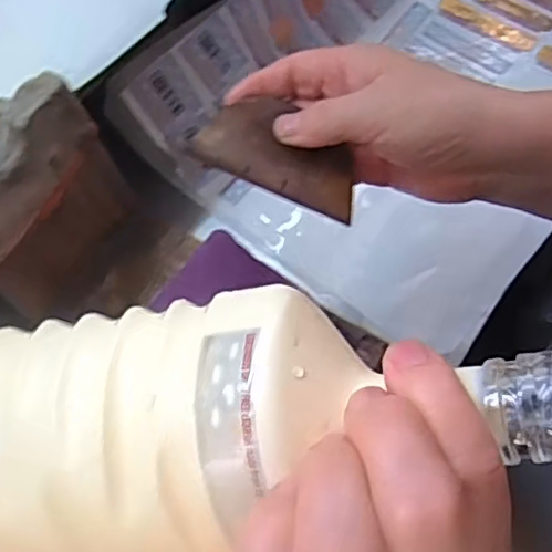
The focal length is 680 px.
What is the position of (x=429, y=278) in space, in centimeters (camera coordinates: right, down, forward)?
(11.1, 0.3, 47.8)

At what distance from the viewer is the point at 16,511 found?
0.734 ft

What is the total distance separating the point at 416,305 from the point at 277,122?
0.184 m

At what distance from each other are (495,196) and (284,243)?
0.185 m

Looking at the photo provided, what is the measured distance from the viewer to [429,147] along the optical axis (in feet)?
1.084

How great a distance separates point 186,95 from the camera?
0.532 meters

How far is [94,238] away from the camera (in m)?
0.486

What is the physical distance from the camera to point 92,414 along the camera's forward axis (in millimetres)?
211

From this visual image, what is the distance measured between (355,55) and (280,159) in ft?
0.213

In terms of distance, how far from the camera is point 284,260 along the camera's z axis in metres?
0.512

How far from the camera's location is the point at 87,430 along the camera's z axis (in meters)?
0.211

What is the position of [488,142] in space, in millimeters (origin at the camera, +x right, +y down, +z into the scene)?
(105, -65, 331)

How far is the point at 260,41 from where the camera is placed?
55.8 cm

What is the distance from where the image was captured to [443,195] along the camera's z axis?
364 mm

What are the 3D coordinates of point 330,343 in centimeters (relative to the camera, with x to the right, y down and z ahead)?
(1.7, 2.1, 20.5)

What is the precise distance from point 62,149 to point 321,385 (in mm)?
300

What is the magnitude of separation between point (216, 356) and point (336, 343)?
3.7 cm
